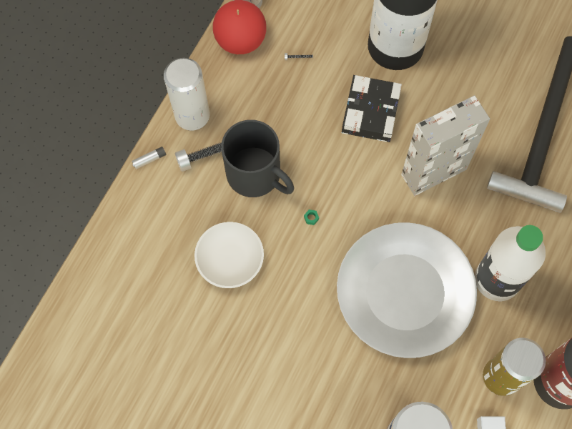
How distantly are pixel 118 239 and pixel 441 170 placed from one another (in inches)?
18.59

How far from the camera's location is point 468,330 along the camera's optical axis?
1.274 meters

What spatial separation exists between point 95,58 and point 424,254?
1.168 m

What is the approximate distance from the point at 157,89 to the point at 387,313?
106.5 centimetres

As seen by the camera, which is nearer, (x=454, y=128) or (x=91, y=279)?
(x=454, y=128)

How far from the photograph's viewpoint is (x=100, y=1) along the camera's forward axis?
7.315 ft

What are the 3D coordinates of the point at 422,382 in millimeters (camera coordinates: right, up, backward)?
(187, -229, -1251)

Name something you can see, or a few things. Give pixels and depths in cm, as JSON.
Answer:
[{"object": "nut", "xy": [309, 213], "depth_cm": 132.7}, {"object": "plate", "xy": [407, 289], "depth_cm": 129.0}]

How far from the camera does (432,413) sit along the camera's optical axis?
1.128 m

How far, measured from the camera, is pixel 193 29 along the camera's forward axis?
2.201 metres

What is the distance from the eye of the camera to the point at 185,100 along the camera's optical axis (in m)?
1.282

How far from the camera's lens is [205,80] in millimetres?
1408

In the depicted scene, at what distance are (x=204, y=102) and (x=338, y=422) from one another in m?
0.488

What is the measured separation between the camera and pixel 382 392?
1247 millimetres

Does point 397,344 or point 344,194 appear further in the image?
point 344,194

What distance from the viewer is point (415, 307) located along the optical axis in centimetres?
128.2

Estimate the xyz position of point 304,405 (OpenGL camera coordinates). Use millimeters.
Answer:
(26, -258, -1242)
